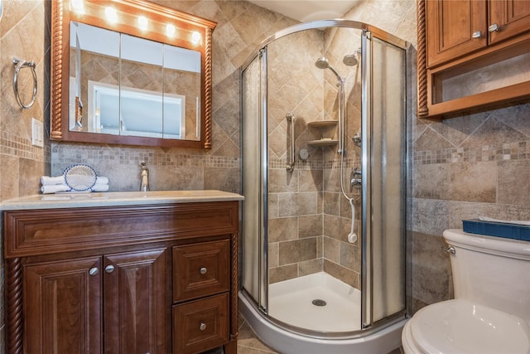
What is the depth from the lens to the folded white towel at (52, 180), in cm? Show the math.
Edges: (40, 180), (64, 180)
Actual size parallel to the image plane ≈ 13.2 cm
Size in the image = 64 - 40 = 24 px
Focal length ≈ 260 px
Distance from the camera = focal length * actual size / size in the image = 260 * 13.2 / 24 = 143.0 cm
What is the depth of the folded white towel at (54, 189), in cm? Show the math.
Edges: (40, 189), (69, 188)
Actual size parallel to the image plane ≈ 16.2 cm
Size in the image = sqrt((69 - 40)^2 + (189 - 188)^2) = 29 px
Distance from the camera = focal length * actual size / size in the image = 260 * 16.2 / 29 = 145.2 cm
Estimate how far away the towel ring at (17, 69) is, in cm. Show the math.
Edges: (25, 60), (25, 109)
Actual size parallel to the image plane ≈ 21.1 cm
Size in the image = 109 - 60 = 49 px
Distance from the camera = focal length * actual size / size in the image = 260 * 21.1 / 49 = 112.0 cm
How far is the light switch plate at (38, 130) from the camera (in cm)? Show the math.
Edges: (37, 119), (37, 146)
Actual size parallel to the image plane ≈ 14.0 cm
Size in the image = 146 - 119 = 27 px
Distance from the camera = focal length * actual size / size in the image = 260 * 14.0 / 27 = 134.8 cm
